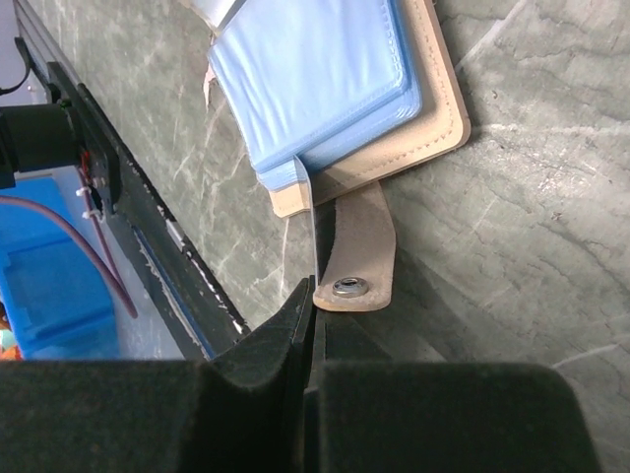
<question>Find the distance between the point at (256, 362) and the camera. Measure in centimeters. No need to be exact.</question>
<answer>Depth: 8 cm.</answer>
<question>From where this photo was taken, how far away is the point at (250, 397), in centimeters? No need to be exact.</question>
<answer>Roughly 4 cm.</answer>
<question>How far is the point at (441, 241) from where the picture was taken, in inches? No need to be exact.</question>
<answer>The depth is 5 in.</answer>
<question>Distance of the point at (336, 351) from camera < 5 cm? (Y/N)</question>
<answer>N</answer>
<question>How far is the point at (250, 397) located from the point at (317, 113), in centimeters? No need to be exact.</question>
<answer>About 10 cm, straight-line.</answer>
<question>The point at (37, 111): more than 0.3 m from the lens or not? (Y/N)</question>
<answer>Y</answer>
